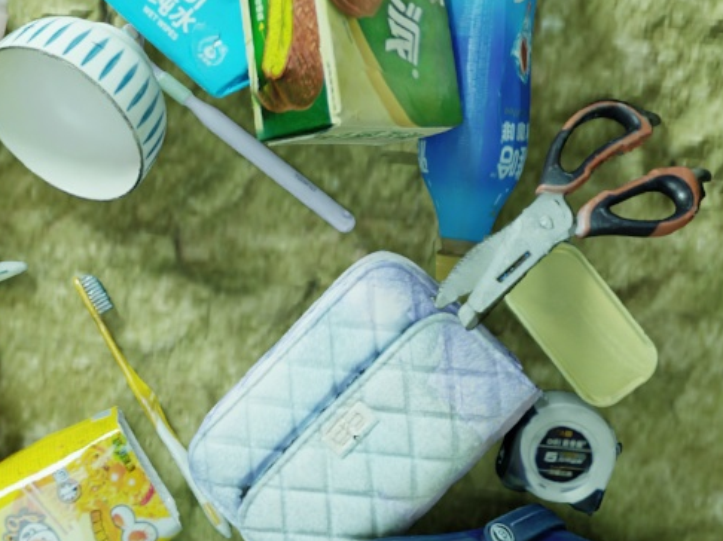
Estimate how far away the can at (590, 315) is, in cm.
80.3
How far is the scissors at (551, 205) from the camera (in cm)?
75.8
